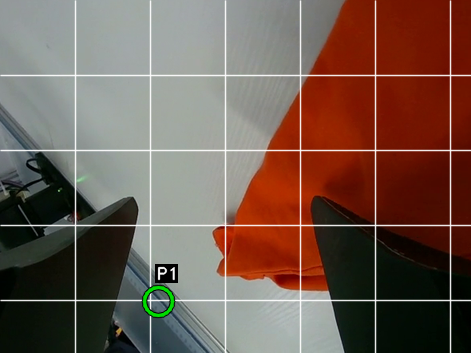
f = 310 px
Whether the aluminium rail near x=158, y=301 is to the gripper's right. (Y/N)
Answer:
N
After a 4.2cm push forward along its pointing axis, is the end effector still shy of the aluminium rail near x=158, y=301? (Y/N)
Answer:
Y
